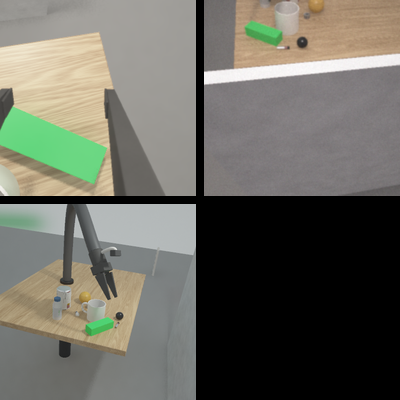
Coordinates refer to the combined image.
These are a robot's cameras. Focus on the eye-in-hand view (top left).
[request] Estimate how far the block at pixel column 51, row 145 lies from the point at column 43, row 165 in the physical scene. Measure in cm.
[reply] The distance is about 4.7 cm.
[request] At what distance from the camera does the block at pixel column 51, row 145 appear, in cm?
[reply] I'd estimate 29.8 cm.
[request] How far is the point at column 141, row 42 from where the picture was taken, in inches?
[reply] 41.9 in from the camera.
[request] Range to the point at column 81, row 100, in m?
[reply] Close to 0.351 m.
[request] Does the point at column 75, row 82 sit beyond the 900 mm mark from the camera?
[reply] No
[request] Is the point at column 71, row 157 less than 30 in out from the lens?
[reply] Yes
